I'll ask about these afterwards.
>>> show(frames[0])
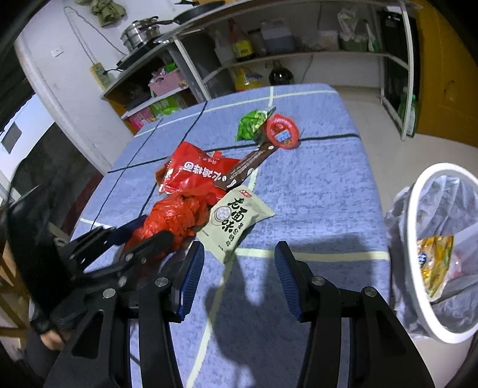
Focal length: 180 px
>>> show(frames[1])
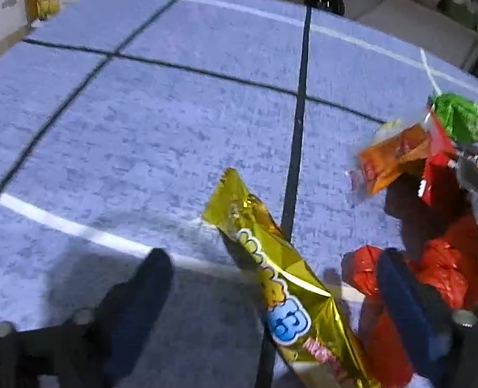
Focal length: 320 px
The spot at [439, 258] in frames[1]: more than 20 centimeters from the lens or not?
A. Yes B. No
B. No
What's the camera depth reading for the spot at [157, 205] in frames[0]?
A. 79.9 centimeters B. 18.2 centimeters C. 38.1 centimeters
B. 18.2 centimeters
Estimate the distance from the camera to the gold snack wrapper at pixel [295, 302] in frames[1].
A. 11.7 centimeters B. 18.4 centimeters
A. 11.7 centimeters
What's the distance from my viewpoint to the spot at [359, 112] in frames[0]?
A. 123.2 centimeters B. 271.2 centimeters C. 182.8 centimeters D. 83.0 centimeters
D. 83.0 centimeters
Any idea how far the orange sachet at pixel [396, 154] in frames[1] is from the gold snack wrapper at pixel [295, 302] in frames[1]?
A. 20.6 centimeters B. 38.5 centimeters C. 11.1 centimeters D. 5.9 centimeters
C. 11.1 centimeters
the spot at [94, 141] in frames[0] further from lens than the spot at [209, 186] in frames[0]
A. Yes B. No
A. Yes
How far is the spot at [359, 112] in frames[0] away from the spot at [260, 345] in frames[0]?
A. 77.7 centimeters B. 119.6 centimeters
B. 119.6 centimeters
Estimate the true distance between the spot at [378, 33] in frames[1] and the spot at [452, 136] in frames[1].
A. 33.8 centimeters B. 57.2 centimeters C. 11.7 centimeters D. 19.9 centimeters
D. 19.9 centimeters
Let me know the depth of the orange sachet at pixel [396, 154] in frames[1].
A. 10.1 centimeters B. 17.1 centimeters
B. 17.1 centimeters
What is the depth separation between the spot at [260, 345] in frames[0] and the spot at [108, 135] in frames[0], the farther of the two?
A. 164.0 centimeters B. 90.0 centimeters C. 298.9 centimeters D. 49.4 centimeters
B. 90.0 centimeters
